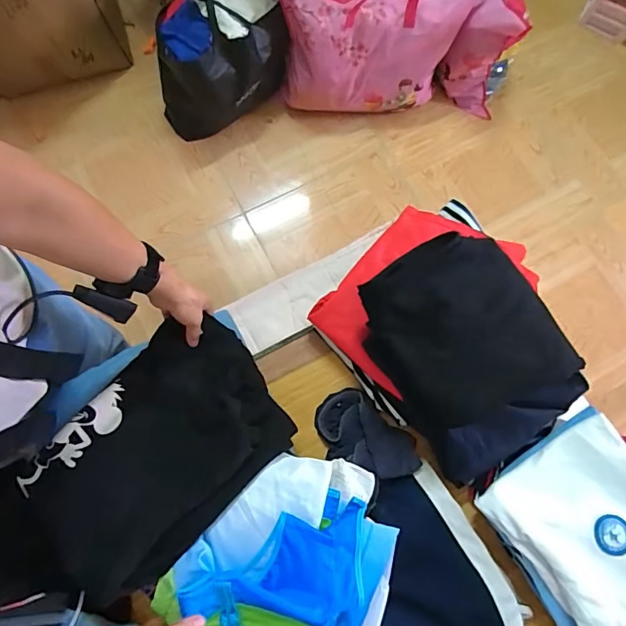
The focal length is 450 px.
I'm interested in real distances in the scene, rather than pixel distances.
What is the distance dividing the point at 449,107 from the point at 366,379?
112.6cm

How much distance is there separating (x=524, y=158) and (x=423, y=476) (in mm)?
1161

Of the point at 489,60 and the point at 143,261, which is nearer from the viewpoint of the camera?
the point at 143,261

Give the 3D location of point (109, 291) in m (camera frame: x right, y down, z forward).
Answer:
(-0.240, -0.026, 0.506)

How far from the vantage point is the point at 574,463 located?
65.0cm

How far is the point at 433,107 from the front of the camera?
4.693 ft

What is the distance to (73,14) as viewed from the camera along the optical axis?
3.535ft

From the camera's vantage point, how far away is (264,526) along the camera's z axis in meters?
0.60

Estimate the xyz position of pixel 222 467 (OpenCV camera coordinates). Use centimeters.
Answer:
(-12.4, 20.4, 60.9)

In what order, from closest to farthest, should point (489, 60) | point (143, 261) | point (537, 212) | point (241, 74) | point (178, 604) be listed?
1. point (143, 261)
2. point (178, 604)
3. point (241, 74)
4. point (489, 60)
5. point (537, 212)

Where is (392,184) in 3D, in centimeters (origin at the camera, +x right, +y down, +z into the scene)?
(24.3, -40.7, 137.8)

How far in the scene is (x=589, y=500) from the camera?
63.1cm

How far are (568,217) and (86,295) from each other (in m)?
1.40

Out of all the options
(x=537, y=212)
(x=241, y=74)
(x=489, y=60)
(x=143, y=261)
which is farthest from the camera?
(x=537, y=212)

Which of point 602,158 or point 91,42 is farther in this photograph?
point 602,158

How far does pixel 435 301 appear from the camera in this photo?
0.59 meters

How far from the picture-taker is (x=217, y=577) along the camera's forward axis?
57.4cm

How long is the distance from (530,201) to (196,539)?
1.32 metres

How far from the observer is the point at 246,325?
754 millimetres

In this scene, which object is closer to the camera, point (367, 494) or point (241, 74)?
point (367, 494)

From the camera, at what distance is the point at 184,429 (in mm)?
619

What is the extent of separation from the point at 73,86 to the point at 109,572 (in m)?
1.29

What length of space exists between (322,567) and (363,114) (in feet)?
4.09
